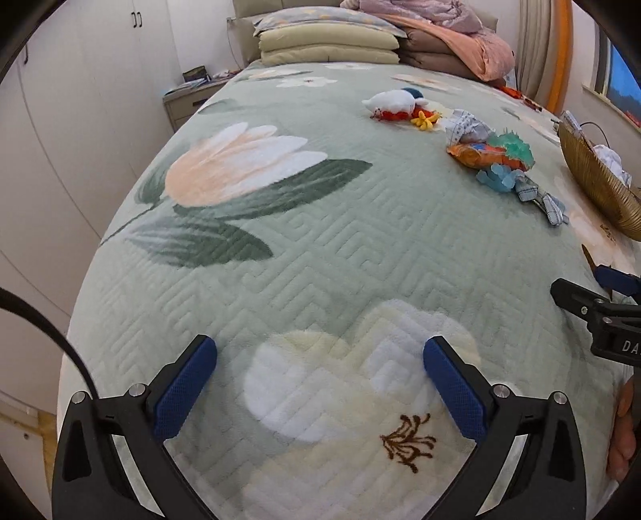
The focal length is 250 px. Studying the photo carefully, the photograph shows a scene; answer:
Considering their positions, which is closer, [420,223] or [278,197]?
[420,223]

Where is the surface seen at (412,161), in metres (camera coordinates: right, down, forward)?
(0.084, -0.095, 0.194)

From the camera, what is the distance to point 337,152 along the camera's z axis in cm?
20.5

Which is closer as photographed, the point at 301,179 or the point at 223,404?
the point at 223,404

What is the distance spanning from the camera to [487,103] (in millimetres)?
409

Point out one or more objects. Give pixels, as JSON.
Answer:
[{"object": "plaid bow", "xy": [540, 199]}]

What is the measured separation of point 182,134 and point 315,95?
0.743ft

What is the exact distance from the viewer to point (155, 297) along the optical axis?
0.12m

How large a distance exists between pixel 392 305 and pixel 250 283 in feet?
0.24

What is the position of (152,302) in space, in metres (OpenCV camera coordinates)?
(-0.099, 0.021, 0.123)

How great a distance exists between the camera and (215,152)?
0.750ft

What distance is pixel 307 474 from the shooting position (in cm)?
7.2

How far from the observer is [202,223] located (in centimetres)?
16.0

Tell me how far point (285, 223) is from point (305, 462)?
132 millimetres

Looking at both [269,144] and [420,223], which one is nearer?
[420,223]

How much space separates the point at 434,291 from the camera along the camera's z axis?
119mm

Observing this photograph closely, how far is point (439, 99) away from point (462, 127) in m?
0.28

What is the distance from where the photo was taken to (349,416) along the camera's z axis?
87 millimetres
